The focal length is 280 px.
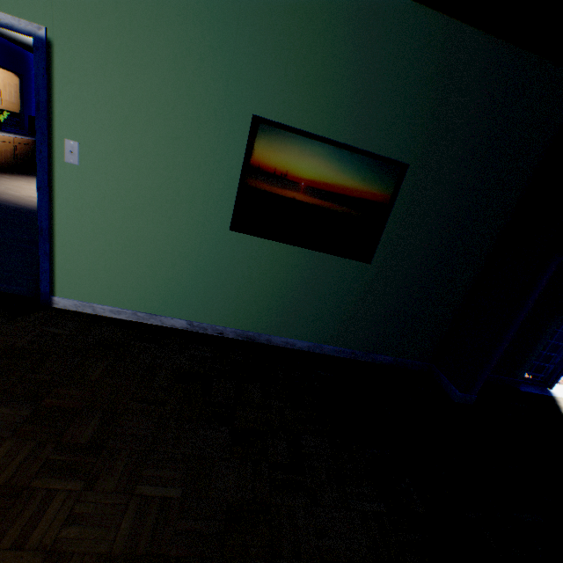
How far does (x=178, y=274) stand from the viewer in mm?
2775

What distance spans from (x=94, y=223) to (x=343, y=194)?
89.9 inches

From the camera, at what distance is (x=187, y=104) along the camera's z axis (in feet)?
7.45

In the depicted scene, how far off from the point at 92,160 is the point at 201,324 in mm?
1754

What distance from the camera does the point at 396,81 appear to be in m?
2.35

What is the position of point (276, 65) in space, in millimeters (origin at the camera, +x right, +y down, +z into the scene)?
(-38, -1711, 2230)

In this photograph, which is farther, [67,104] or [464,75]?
[464,75]

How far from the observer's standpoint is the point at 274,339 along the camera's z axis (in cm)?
314

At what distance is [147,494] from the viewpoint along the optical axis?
1.50 meters

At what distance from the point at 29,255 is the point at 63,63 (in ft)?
8.32

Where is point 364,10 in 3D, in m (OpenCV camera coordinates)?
(0.64, -2.07, 2.16)

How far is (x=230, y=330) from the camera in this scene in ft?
9.99

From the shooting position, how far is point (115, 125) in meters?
2.28

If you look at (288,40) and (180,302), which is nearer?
(288,40)

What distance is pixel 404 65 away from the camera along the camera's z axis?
2.31 meters

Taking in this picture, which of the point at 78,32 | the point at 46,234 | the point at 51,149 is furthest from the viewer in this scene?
the point at 46,234

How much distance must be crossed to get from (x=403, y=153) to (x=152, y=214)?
2.34 meters

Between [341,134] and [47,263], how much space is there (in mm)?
2913

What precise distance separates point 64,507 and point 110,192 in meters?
2.21

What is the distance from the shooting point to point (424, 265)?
299 centimetres

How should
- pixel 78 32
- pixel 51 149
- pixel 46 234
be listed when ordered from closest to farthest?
pixel 78 32
pixel 51 149
pixel 46 234

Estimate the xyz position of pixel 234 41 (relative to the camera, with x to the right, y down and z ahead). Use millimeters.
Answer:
(-360, -1833, 2152)

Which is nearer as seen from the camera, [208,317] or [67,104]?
[67,104]
